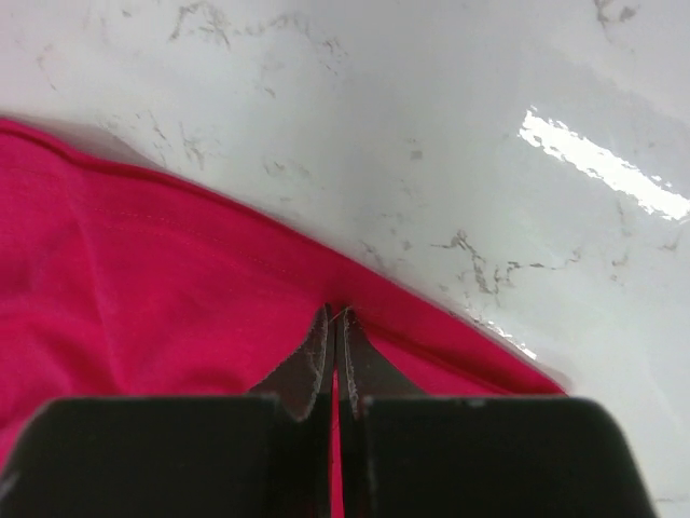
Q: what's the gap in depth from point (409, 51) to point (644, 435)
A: About 2.7 cm
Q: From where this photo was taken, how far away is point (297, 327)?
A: About 16.2 cm
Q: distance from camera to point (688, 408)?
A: About 13.6 cm
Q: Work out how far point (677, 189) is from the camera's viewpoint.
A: About 11.3 cm
